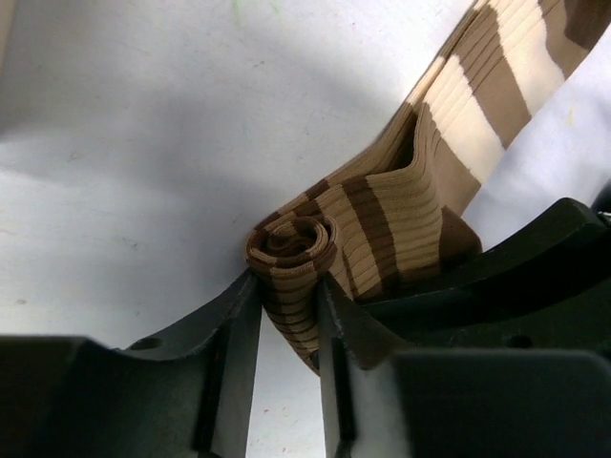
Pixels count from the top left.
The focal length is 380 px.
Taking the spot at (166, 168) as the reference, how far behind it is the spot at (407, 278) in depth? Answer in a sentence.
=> The difference in camera distance, the spot at (407, 278) minus the spot at (166, 168), is 65 millimeters.
